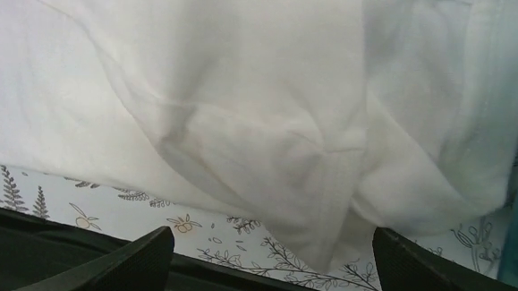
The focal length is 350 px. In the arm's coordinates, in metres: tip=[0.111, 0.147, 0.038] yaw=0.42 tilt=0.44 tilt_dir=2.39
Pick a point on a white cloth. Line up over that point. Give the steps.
White cloth: pixel (327, 106)
Spot straight below the gripper: (279, 215)
Error right in the picture ≈ 0.019 m
Error up in the picture ≈ 0.051 m
Picture right, in the arm's axes = (cos(yaw), sin(yaw)) = (cos(0.42), sin(0.42)) = (0.913, 0.408)
Picture up, in the arm's axes = (-sin(yaw), cos(yaw)) = (-0.408, 0.913)
Move = error right × picture right + error up × picture up = 0.019 × (0.913, 0.408) + 0.051 × (-0.408, 0.913) = (-0.003, 0.054) m
Goal = tip + move = (0.111, 0.147) + (-0.003, 0.054) = (0.108, 0.201) m
Distance to move = √((-0.003)² + 0.054²) = 0.054 m
Lined up already (within 0.02 m)? 0.054 ≥ 0.02, so no
